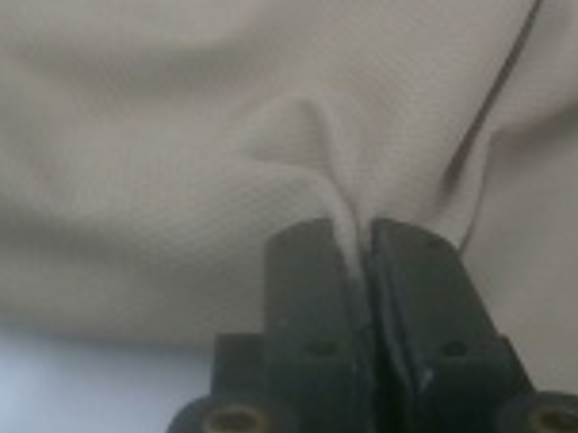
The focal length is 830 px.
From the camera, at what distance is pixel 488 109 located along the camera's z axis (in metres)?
0.143

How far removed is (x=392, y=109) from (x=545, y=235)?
0.114ft

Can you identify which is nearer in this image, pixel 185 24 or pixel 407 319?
pixel 407 319

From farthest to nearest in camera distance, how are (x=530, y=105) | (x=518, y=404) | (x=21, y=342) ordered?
(x=530, y=105) > (x=21, y=342) > (x=518, y=404)

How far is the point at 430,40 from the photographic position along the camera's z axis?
141 millimetres

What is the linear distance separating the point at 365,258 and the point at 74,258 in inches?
1.59

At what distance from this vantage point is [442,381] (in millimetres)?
76

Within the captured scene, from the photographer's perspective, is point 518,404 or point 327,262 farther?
point 327,262

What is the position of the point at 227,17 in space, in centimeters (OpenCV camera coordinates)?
(-1.0, -3.2, 13.7)

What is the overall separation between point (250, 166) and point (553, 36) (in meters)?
0.069

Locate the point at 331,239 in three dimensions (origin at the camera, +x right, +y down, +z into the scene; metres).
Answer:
(0.005, 0.003, 0.104)

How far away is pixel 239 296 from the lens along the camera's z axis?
113 mm

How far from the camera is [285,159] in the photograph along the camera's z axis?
0.404ft

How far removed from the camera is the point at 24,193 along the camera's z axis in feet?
0.378

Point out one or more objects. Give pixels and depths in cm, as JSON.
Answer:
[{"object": "cloth", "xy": [40, 70], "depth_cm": 12.9}]

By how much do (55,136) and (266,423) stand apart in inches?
2.72

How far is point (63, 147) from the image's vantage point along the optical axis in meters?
0.122

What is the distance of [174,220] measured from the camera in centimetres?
11.3
